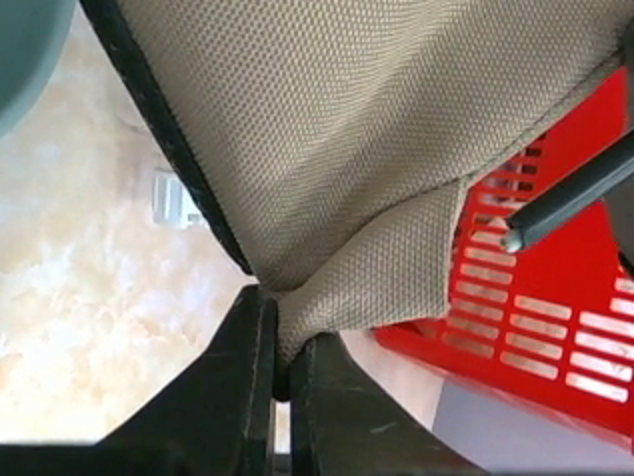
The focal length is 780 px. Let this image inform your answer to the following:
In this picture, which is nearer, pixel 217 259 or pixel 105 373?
pixel 105 373

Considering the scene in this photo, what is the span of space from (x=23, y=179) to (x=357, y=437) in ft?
0.915

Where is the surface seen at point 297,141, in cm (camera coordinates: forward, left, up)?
(12.2, 0.3, 1.5)

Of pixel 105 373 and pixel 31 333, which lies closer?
pixel 31 333

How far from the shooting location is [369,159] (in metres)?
0.130

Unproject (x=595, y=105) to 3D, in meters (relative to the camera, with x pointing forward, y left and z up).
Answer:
(0.631, -0.221, 0.107)

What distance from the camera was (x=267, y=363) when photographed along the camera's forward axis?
0.105 metres

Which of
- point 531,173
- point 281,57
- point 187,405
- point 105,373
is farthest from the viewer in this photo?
point 531,173

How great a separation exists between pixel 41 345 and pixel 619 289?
41.7cm

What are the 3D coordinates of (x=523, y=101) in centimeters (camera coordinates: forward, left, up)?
(13.1, -3.4, 2.3)

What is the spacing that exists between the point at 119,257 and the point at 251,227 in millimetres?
272

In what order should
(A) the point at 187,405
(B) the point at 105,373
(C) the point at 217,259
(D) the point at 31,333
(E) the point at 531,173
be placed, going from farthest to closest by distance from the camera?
(E) the point at 531,173 → (C) the point at 217,259 → (B) the point at 105,373 → (D) the point at 31,333 → (A) the point at 187,405

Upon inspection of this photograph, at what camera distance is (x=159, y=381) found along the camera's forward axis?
43.3cm

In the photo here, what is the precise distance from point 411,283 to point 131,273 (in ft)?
0.961

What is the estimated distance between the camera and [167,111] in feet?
0.387

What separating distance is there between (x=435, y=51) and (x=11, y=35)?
0.605 feet

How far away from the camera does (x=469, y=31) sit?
0.417 ft

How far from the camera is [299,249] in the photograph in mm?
133

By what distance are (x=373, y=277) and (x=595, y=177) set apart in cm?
3.9

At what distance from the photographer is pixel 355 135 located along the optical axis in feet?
0.416

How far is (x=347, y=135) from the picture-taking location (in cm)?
12.6

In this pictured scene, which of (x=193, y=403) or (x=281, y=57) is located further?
(x=281, y=57)

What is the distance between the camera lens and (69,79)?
0.336 m
